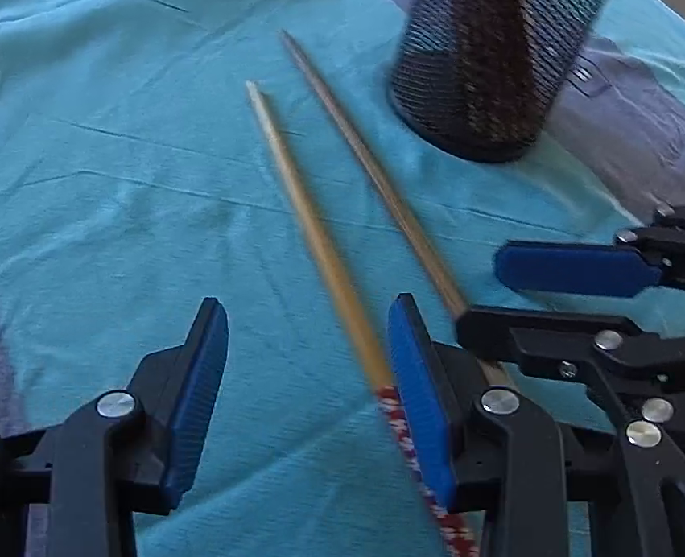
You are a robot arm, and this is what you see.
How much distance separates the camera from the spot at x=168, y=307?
about 13.9 centimeters

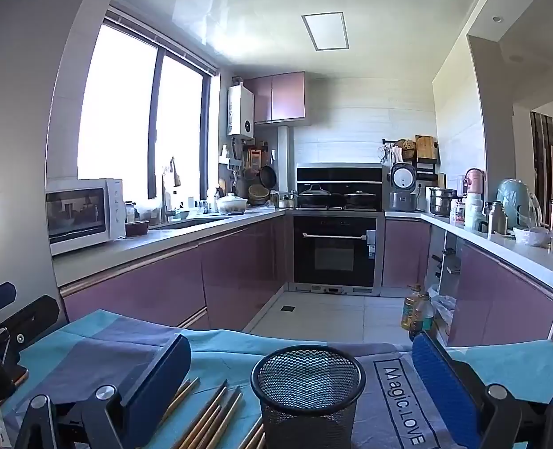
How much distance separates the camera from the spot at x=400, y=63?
about 210.1 centimeters

